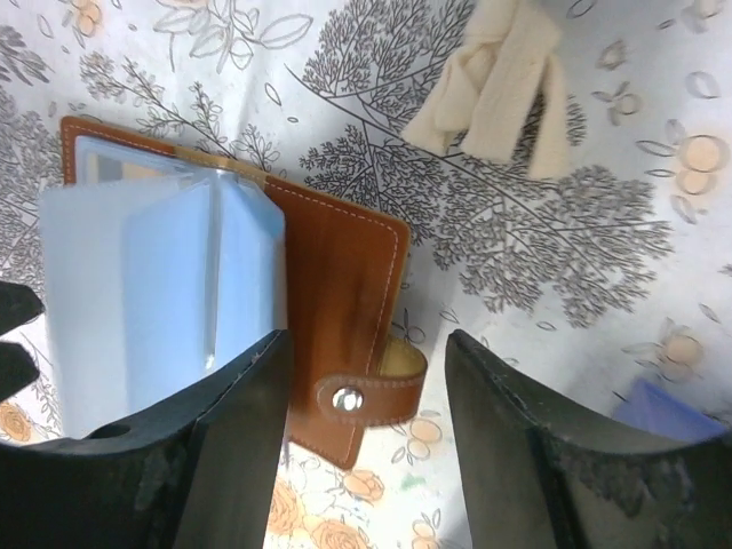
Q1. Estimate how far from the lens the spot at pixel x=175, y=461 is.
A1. 6.4 cm

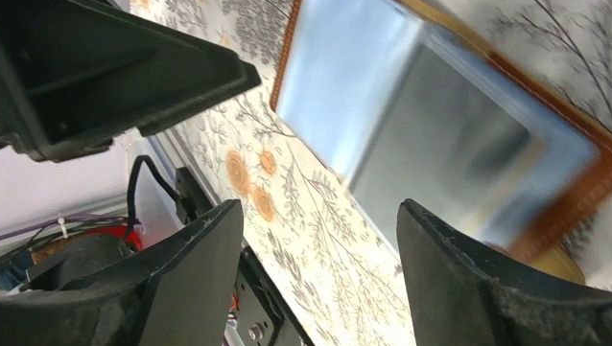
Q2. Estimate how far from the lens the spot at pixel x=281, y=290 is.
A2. 33.9 cm

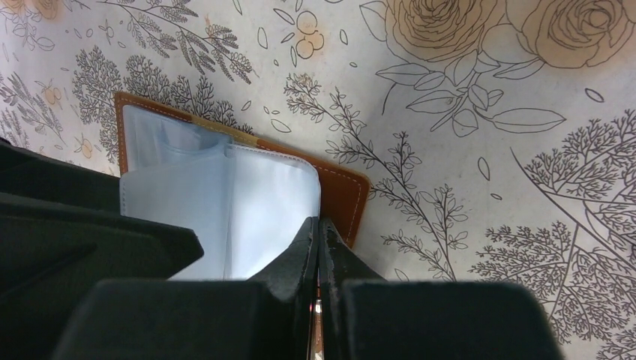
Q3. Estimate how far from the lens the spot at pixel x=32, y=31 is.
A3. 21.9 cm

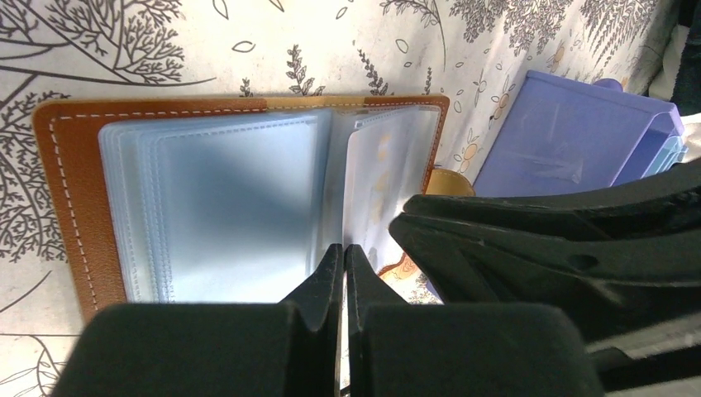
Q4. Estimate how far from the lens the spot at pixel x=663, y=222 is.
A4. 12.8 cm

